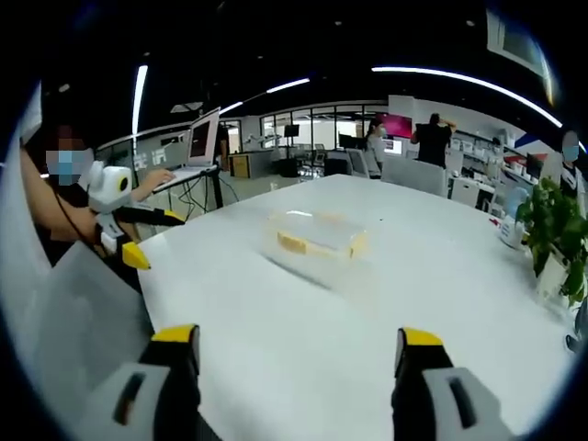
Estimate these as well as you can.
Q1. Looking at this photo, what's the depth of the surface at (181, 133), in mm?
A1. Maybe 4316 millimetres.

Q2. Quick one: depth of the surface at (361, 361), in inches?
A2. The camera is 7.1 inches from the surface at (361, 361).

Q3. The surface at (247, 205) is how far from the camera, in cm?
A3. 67.8 centimetres from the camera.

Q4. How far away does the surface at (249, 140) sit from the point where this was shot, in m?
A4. The surface at (249, 140) sits about 5.033 metres away.

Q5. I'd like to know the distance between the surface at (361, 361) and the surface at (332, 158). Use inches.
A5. Roughly 86.2 inches.

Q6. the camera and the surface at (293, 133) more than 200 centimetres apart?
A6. yes

